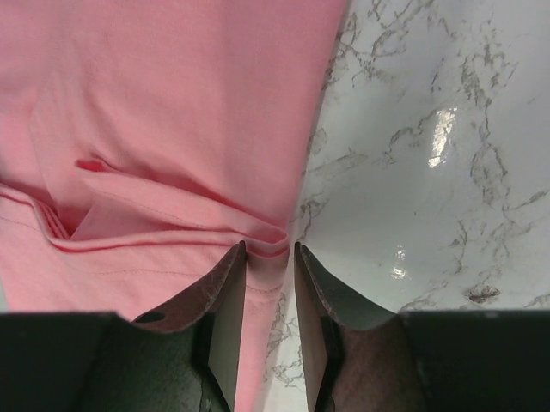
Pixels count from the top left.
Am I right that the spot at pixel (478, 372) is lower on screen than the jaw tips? Yes.
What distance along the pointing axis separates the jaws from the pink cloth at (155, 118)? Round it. About 0.04 m.
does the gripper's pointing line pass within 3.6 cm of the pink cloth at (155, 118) No.
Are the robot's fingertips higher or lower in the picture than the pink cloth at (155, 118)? Lower.
